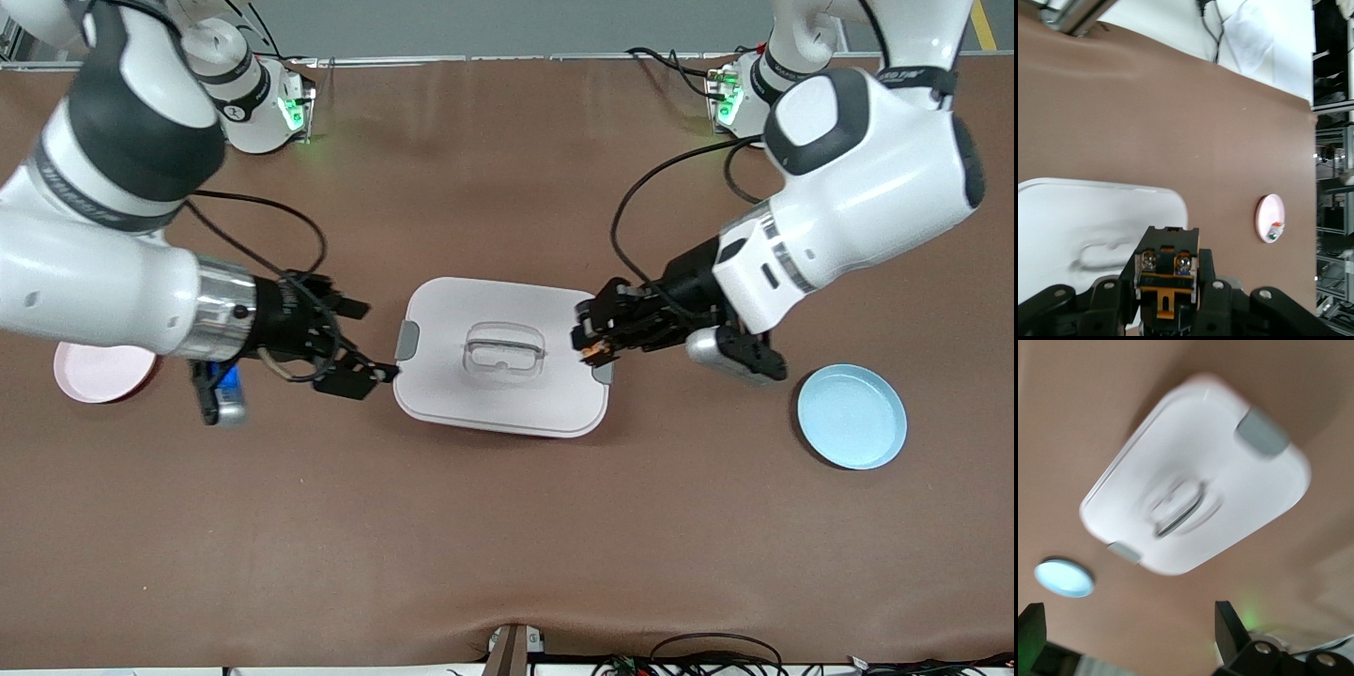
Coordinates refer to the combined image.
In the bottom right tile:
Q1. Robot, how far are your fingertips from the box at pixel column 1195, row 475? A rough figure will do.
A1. 26 cm.

